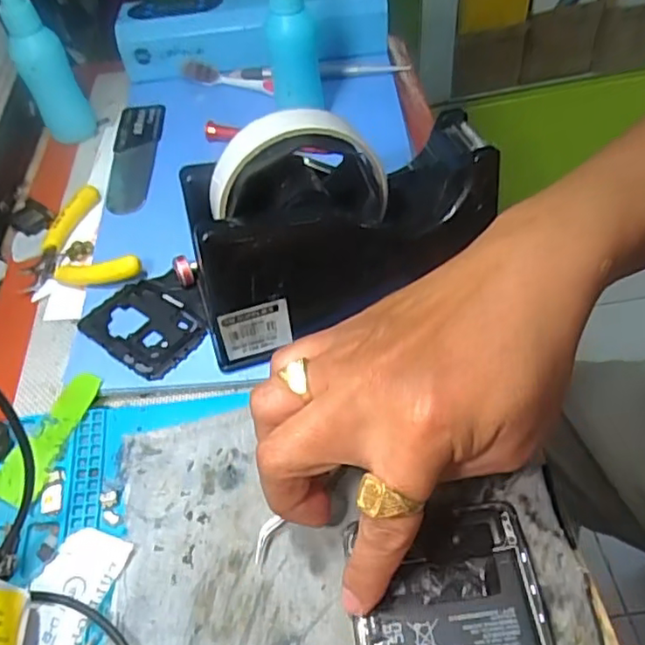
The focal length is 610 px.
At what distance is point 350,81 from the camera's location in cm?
49.1

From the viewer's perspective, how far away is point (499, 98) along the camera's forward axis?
1.097 metres

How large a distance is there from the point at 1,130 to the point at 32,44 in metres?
0.061

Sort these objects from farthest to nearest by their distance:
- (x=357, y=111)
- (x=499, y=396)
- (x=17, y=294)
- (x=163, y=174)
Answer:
(x=357, y=111), (x=163, y=174), (x=17, y=294), (x=499, y=396)

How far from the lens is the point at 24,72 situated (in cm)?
43.0

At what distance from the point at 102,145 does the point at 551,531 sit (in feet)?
1.322

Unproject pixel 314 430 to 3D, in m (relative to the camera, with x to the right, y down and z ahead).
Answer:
(-0.003, 0.041, 0.228)

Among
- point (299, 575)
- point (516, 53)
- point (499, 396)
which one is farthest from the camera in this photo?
point (516, 53)

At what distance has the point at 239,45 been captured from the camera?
0.488 m

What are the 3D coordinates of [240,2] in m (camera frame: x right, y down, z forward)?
(-0.063, -0.246, 0.485)

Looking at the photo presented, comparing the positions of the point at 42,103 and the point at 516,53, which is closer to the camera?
the point at 42,103

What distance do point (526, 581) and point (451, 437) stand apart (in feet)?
0.261

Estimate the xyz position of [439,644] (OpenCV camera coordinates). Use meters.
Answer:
(0.045, 0.124, 0.231)

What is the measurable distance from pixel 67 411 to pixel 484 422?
0.208m

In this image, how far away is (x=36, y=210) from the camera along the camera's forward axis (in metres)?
0.416

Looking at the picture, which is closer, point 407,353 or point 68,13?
point 407,353

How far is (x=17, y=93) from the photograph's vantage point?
1.472ft

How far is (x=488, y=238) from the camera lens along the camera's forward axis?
0.858 feet

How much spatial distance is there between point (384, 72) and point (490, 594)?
1.262 feet

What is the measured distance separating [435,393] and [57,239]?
0.287 meters

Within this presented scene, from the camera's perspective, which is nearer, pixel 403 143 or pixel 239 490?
pixel 239 490

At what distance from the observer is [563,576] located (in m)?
0.251

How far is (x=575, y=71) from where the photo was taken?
1080 millimetres
